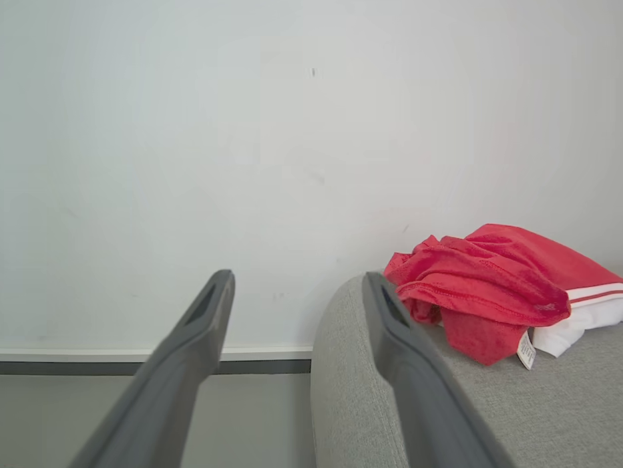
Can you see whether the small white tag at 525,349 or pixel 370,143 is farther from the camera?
pixel 370,143
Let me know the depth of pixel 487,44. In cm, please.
49.4 centimeters
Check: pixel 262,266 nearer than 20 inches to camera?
no
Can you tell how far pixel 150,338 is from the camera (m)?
0.647 meters
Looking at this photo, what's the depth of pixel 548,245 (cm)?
32.7 centimeters
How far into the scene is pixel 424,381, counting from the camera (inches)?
2.7 inches
